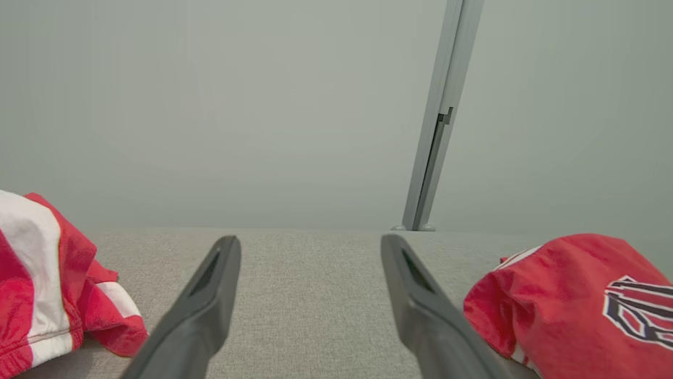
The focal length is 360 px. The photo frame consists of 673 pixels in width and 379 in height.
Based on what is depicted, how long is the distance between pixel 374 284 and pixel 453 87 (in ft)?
1.629

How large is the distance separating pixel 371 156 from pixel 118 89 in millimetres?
473

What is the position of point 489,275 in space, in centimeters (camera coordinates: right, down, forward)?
(12.4, 7.0, 29.6)

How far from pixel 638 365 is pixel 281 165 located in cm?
59.0

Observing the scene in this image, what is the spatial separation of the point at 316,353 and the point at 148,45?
0.560m

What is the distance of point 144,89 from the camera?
23.46 inches

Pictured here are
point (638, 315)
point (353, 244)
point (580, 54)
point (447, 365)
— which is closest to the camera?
point (447, 365)

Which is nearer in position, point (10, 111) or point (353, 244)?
point (353, 244)

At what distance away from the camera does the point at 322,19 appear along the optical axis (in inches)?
23.94

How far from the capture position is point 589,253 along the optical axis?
0.917 feet

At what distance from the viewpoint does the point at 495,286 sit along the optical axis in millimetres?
292

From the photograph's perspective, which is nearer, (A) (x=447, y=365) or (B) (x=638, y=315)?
(A) (x=447, y=365)

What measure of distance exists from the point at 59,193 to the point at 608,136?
113.3 centimetres

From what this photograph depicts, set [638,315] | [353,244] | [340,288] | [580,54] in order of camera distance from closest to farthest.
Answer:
1. [638,315]
2. [340,288]
3. [353,244]
4. [580,54]

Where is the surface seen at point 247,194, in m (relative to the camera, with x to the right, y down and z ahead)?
(-0.179, 0.010, 0.706)

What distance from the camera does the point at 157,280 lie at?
1.059 feet

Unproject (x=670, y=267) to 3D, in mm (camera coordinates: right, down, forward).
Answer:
(426, 100, 458)

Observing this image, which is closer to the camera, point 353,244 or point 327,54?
point 353,244

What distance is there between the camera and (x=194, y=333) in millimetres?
69

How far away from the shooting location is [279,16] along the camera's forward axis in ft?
1.949

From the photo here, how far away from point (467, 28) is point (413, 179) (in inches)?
11.81

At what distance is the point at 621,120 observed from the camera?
785 mm

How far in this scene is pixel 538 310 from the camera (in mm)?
240
